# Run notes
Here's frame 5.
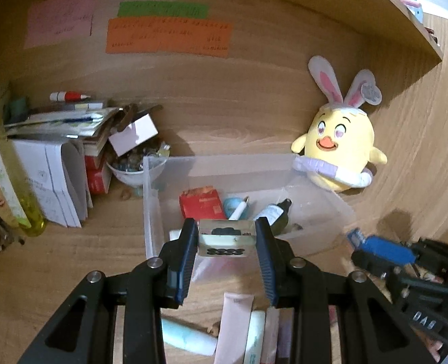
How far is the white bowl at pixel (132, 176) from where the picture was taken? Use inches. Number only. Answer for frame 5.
11.1
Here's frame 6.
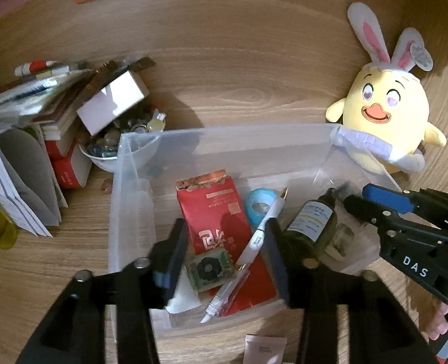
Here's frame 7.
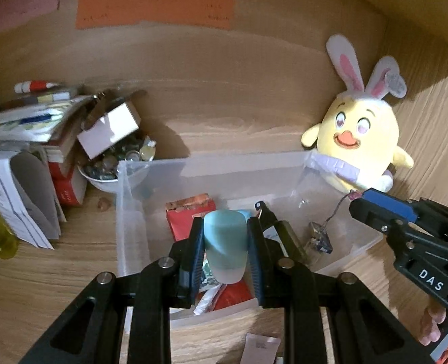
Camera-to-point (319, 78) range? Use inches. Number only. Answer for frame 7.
12.1
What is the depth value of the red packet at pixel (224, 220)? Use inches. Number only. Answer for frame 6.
7.2
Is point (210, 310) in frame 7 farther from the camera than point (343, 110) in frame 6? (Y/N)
N
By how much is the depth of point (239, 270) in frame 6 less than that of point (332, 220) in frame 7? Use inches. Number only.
4.0
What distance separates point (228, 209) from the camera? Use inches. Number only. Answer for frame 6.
7.4
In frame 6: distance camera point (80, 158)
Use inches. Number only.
7.7
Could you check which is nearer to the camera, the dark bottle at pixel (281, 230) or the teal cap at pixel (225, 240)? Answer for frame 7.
teal cap
